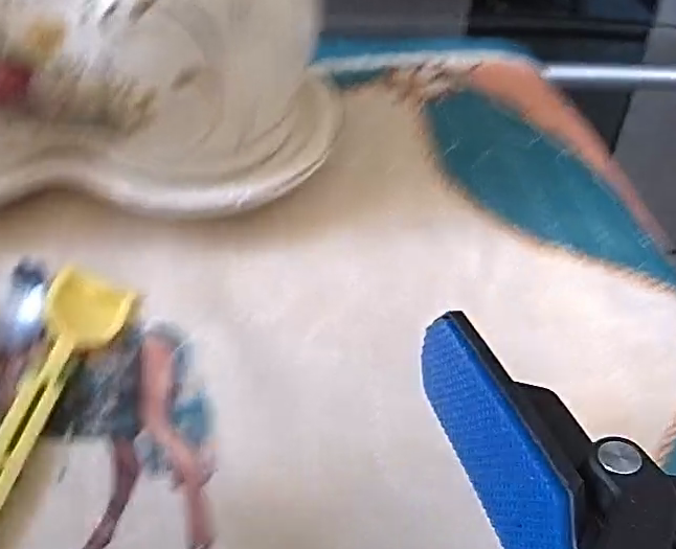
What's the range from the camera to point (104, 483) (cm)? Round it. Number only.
15
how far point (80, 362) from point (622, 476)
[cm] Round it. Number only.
15
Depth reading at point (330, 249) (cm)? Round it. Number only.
21
